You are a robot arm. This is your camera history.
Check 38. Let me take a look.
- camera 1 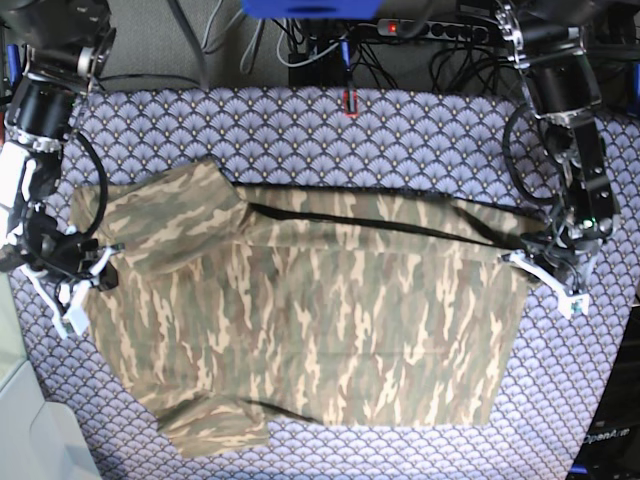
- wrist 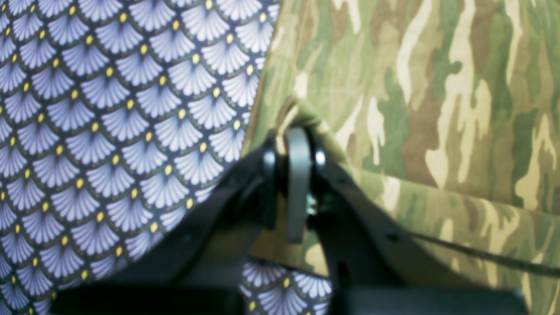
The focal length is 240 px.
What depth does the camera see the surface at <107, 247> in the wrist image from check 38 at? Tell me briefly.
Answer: I'd estimate 17.4 cm.
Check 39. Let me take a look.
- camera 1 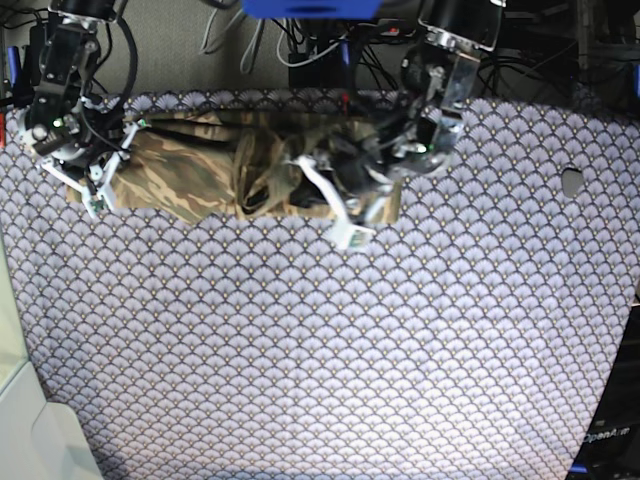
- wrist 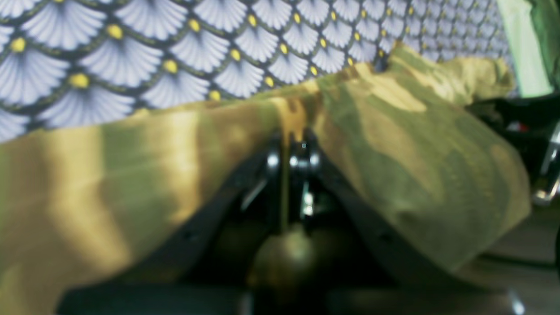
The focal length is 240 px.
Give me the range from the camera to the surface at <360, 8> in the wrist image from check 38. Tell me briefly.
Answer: Roughly 18.0 cm from the viewpoint.
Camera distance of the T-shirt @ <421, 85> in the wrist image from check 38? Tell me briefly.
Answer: Approximately 17.5 cm.
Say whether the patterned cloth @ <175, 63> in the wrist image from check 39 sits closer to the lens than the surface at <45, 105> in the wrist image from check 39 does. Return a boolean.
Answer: False
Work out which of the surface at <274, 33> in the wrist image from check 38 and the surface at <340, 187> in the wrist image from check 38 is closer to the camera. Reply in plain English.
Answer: The surface at <340, 187> in the wrist image from check 38, it seems.
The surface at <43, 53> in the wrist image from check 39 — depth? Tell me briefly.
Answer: Close to 10.3 cm.
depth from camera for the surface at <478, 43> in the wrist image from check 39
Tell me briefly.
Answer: It's about 30.4 cm away.
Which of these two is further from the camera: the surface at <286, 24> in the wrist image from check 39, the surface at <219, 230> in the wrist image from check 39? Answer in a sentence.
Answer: The surface at <286, 24> in the wrist image from check 39 is farther.
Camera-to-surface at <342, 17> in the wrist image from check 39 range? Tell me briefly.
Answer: I'd say 18.8 cm.
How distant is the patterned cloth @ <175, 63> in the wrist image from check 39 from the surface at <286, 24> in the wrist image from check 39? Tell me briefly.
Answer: 7.9 cm or so.
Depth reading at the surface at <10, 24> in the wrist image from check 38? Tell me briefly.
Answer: It's roughly 18.7 cm from the lens.
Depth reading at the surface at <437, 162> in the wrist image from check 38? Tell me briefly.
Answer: That's 17.0 cm.
